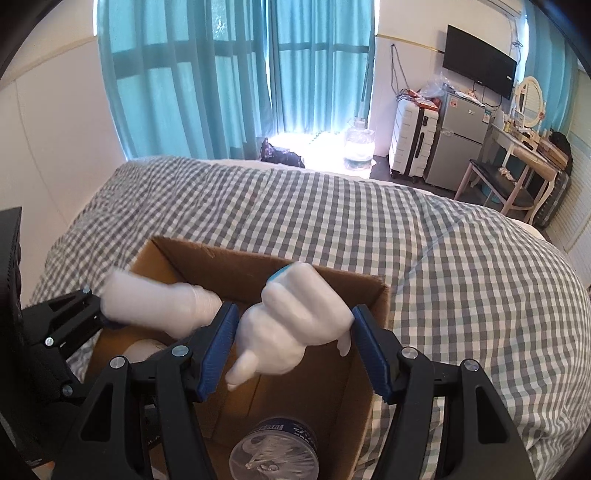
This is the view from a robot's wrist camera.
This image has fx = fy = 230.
**Which has the lower depth value, the blue-banded bottle at (296, 318) or the open cardboard box at (207, 255)?**
the blue-banded bottle

**Tell me the distance between the grey-and-white checked bedspread at (369, 222) and point (122, 132). Report lengths in centimetres.**
90.4 centimetres

**What's the range from the camera to the grey-and-white checked bedspread at (369, 222)? Report lengths in centimetres.**
32.2 centimetres

**What is the distance between the camera and point (266, 87)? Report lengths in centimetres.**
164.6 centimetres

